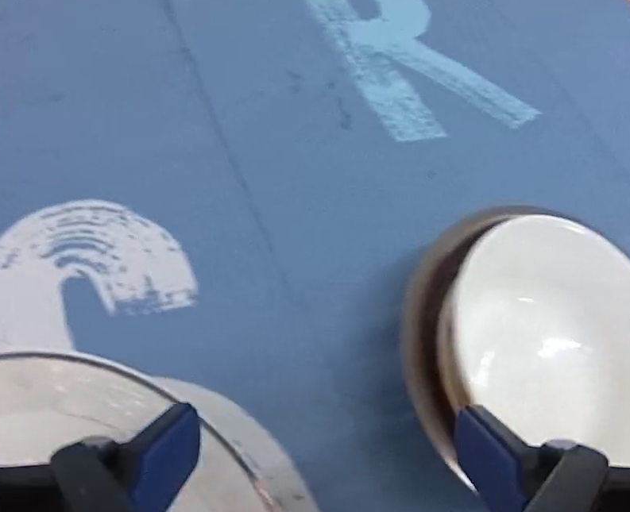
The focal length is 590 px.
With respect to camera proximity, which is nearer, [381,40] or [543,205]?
[543,205]

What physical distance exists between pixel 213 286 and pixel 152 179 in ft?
0.219

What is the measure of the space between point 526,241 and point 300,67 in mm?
181

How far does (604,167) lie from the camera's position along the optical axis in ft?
1.176

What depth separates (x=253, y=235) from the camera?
0.281m

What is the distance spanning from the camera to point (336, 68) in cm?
35.1

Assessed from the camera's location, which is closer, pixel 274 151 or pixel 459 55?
pixel 274 151

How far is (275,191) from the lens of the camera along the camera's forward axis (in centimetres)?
29.5

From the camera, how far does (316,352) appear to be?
0.257m

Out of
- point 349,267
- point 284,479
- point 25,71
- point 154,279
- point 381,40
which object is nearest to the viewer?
point 284,479

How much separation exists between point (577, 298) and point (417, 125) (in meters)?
0.149

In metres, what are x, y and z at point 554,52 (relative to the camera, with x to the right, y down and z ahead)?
(0.183, -0.158, 0.413)

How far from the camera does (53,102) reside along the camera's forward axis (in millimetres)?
299

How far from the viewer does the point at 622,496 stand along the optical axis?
0.085m

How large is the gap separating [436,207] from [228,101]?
12.8 cm

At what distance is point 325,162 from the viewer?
1.021ft

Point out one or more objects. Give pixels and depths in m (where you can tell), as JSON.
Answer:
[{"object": "blue cloth", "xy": [175, 116], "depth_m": 0.309}, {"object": "white bowl", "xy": [560, 336]}]

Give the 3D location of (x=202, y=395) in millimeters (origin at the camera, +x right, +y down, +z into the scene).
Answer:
(-47, 57, 238)
